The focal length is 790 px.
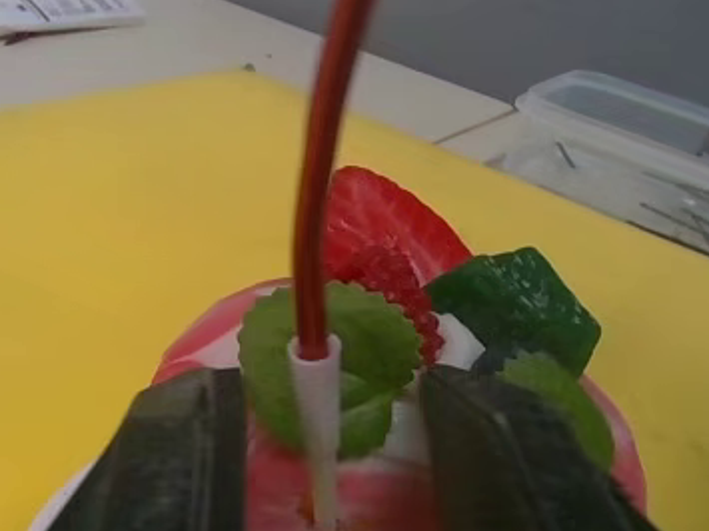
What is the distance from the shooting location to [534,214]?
42.7cm

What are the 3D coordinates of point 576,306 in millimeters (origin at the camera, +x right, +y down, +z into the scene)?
(31, 6, 119)

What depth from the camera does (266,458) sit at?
0.315 feet

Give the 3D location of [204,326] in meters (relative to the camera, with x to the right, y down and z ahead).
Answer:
(-0.024, 0.010, 0.124)

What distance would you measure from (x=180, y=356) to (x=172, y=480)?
5.4 cm

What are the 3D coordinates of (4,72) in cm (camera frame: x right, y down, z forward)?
(-21.6, -11.9, 47.1)

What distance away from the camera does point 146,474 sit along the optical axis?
0.07 metres

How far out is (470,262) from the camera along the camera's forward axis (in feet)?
0.39

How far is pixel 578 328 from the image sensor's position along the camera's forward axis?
11.7 centimetres

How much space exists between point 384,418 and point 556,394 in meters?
0.02

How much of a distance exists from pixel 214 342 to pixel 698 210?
41.2 cm

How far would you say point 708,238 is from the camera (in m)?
0.46

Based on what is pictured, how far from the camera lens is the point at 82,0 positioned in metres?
0.63

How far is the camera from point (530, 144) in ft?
1.59

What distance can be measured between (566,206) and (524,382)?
35.7 centimetres

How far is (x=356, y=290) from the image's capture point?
0.10 metres

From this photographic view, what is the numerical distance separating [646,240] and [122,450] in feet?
1.31
